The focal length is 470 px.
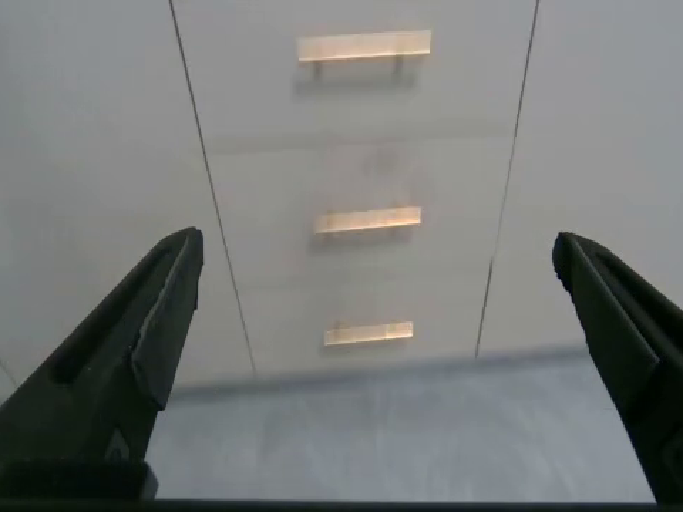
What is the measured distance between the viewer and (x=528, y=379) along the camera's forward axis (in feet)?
2.938

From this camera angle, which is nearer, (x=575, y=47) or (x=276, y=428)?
(x=575, y=47)

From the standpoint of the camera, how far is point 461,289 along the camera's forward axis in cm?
79.9

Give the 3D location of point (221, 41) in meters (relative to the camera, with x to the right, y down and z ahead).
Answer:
(-0.135, -0.241, 0.524)

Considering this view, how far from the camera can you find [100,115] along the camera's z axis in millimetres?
560

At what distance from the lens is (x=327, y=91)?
57.0 cm

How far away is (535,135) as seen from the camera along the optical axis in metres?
0.636

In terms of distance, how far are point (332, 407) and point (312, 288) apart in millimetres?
256

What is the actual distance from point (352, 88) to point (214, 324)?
17.82 inches

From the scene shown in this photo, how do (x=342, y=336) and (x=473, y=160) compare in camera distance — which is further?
(x=342, y=336)

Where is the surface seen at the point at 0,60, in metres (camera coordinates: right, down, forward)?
(-0.374, -0.215, 0.513)

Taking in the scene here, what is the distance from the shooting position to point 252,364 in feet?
2.852

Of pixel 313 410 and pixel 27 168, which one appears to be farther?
pixel 313 410

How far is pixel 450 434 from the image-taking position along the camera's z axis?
81.5 centimetres

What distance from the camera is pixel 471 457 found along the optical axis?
0.777 metres

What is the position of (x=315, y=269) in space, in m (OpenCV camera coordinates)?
(-0.041, 0.021, 0.739)

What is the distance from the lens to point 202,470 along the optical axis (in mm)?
794

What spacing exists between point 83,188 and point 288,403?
1.684ft

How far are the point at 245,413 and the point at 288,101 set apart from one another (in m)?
0.581

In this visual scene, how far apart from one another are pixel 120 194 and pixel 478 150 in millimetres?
489

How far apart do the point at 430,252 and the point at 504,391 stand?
34.1cm
